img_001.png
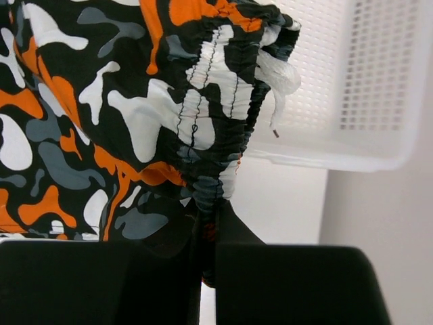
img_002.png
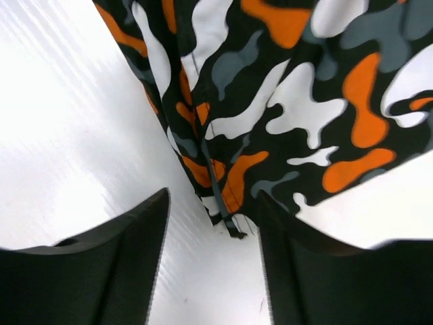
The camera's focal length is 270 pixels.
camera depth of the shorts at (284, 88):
0.161 metres
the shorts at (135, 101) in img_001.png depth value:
0.113 metres
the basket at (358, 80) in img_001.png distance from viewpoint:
0.379 metres
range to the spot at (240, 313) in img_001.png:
0.029 metres
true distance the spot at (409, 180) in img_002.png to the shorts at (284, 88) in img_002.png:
0.162 metres
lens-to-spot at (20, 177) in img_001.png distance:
0.220 metres
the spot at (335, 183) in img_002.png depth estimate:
0.185 metres
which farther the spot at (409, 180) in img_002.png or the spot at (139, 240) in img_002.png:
the spot at (409, 180) in img_002.png
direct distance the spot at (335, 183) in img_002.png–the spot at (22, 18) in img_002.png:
0.207 metres
